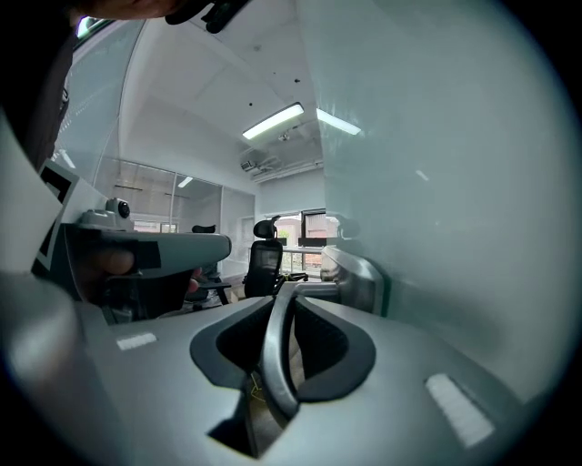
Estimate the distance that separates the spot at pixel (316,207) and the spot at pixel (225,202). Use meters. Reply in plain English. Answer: distance from the spot at pixel (316,207) to the spot at pixel (225,202) is roughly 2.49 m
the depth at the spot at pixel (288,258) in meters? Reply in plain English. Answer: Seen from the camera, the spot at pixel (288,258) lies at a depth of 3.81 m.
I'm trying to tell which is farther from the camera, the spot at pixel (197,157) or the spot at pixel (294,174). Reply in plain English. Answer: Depth comparison of the spot at pixel (197,157) and the spot at pixel (294,174): the farther is the spot at pixel (294,174).
